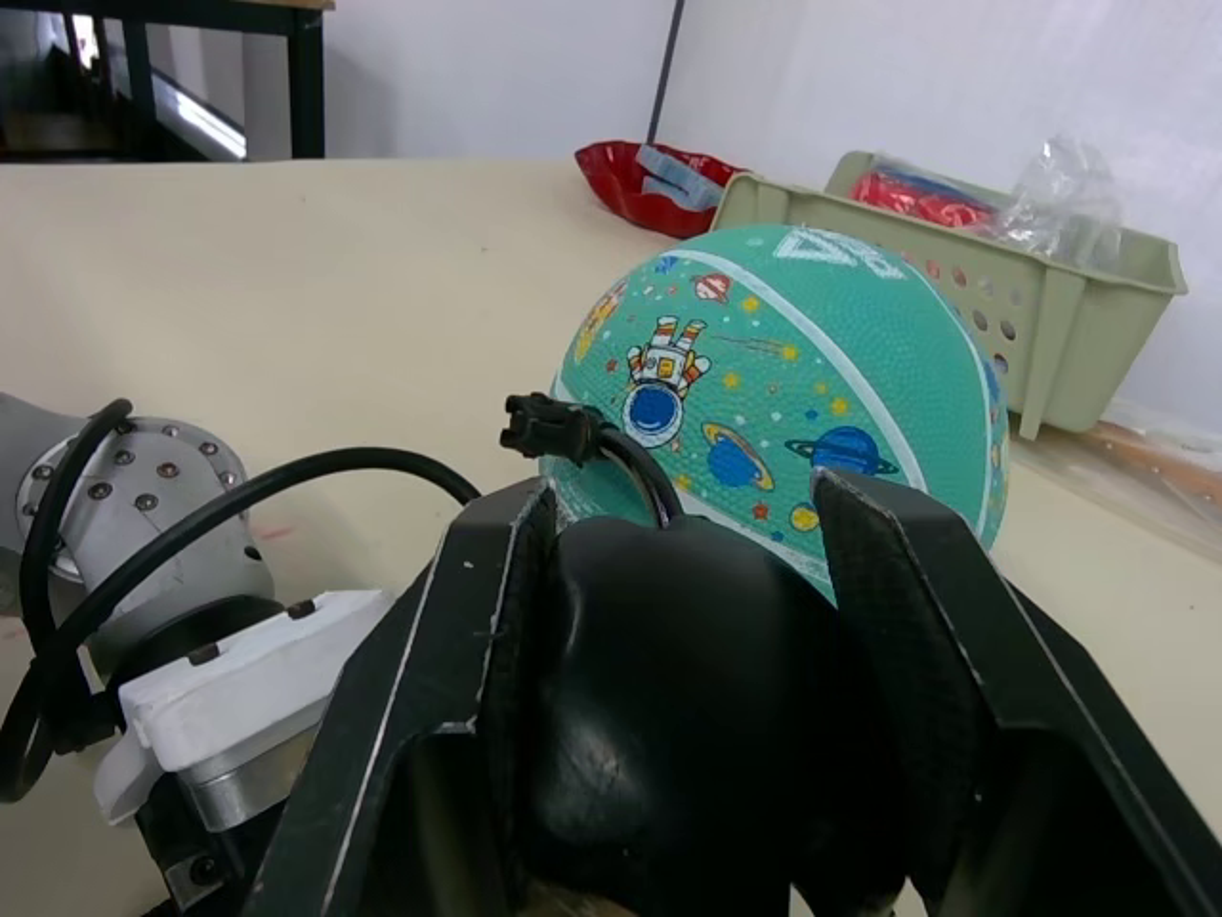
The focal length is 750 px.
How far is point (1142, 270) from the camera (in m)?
0.531
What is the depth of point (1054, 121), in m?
0.671
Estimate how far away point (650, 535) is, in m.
0.085
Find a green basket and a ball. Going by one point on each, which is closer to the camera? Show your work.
Green basket: pixel (1062, 329), depth ≈ 45.2 cm
Ball: pixel (760, 354), depth ≈ 21.6 cm
Depths: 21.6 < 45.2
Closer: ball
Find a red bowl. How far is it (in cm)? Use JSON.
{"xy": [608, 163], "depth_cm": 78.1}
